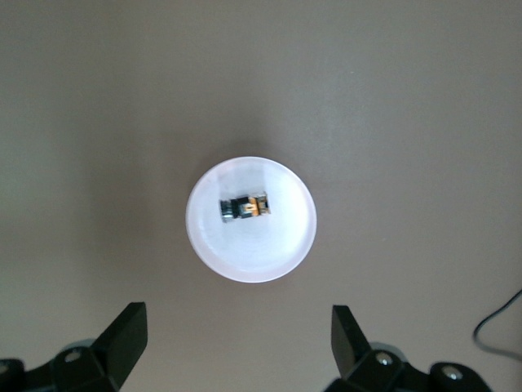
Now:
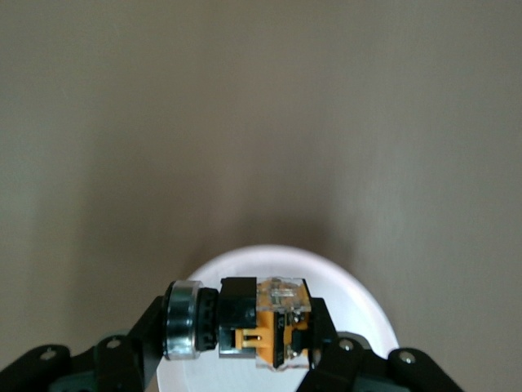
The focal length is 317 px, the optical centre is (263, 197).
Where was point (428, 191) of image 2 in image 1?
[311, 109]
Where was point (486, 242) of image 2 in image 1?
[343, 130]
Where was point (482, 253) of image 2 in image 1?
[342, 136]
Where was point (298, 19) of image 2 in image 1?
[219, 20]
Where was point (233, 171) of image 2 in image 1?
[204, 121]
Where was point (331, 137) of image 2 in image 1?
[254, 90]
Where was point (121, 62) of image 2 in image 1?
[114, 66]
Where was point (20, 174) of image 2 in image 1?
[67, 153]
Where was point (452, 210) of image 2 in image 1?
[324, 117]
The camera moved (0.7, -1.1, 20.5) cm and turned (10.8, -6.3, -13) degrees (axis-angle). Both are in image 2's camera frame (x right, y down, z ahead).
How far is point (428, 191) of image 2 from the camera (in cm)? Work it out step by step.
In image 1: (311, 109)
Lens distortion: small
With the camera's turn undone = (311, 109) rotated by (-10.8, 6.3, 13) degrees = (357, 186)
Shift in x = 357 − 428 = -71 px
Pixels from centre = 357 − 263 = 94 px
Depth = (focal length × move right − pixels from centre × move ahead) ÷ shift = (317 × 0.7 − 94 × 20.5) ÷ (-71) = (221.9 − 1927) ÷ (-71) = -1705.1 ÷ (-71) = 24.0 cm
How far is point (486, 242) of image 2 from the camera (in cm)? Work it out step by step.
In image 1: (343, 130)
Lens distortion: small
With the camera's turn undone = (343, 130) rotated by (-10.8, 6.3, 13) degrees = (386, 213)
Shift in x = 386 − 486 = -100 px
Pixels from centre = 386 − 263 = 123 px
Depth = (focal length × move right − pixels from centre × move ahead) ÷ shift = (317 × 0.7 − 123 × 20.5) ÷ (-100) = (221.9 − 2521.5) ÷ (-100) = -2299.6 ÷ (-100) = 23.0 cm
